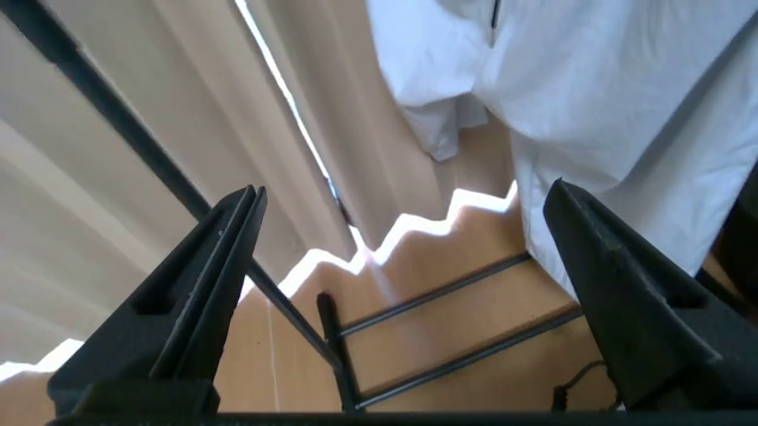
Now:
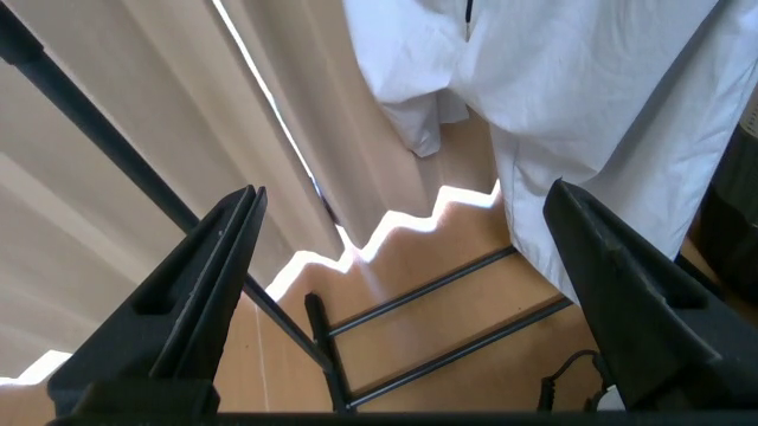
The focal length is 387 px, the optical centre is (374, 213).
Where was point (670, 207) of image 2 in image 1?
[695, 220]
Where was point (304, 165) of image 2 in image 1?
[320, 165]
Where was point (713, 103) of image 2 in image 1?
[745, 115]
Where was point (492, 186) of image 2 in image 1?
[507, 190]
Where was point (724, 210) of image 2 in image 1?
[748, 223]
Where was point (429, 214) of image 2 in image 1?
[443, 218]
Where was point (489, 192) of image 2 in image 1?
[504, 196]
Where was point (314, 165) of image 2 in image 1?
[330, 165]
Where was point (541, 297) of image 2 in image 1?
[555, 305]
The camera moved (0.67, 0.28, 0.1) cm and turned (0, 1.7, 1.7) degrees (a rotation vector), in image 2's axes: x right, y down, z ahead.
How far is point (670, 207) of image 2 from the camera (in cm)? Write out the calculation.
In image 1: (695, 220)
Lens distortion: small
With the camera's turn undone = (695, 220) rotated by (0, -1.7, -1.7) degrees = (676, 211)
Parallax in x = 676 − 670 = 6 px, too small to triangulate
Depth ≈ 35.0 cm
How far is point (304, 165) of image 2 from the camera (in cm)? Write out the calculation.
In image 1: (320, 165)
Lens distortion: small
With the camera's turn undone = (320, 165) rotated by (0, -1.7, -1.7) degrees = (307, 167)
Parallax in x = 307 − 304 = 3 px, too small to triangulate
Depth ≈ 67.5 cm
